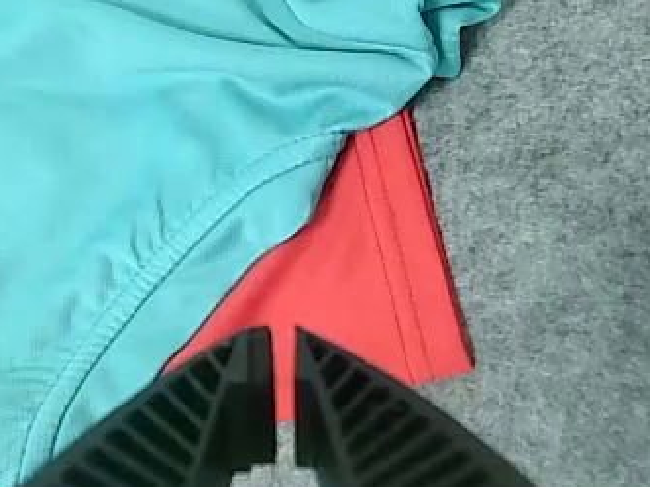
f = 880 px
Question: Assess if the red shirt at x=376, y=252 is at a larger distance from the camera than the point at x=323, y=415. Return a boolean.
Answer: true

